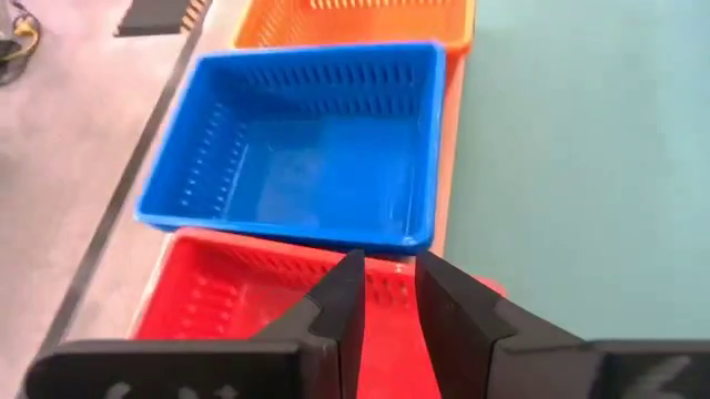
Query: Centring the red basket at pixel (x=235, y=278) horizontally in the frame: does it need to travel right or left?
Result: right
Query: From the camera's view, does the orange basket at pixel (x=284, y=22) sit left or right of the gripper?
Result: left
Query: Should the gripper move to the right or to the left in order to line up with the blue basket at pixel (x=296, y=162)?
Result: left
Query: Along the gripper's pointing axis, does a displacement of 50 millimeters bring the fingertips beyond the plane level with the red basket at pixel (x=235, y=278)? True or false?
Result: false
